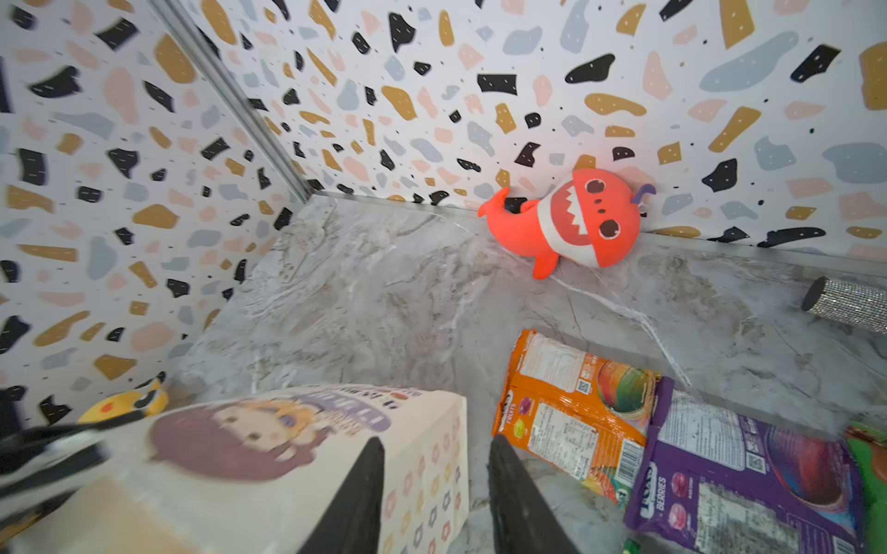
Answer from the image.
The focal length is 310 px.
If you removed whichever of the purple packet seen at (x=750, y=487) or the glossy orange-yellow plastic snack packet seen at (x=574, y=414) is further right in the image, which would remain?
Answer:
the glossy orange-yellow plastic snack packet
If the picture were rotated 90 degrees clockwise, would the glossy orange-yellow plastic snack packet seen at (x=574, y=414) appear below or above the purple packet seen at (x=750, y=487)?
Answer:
above
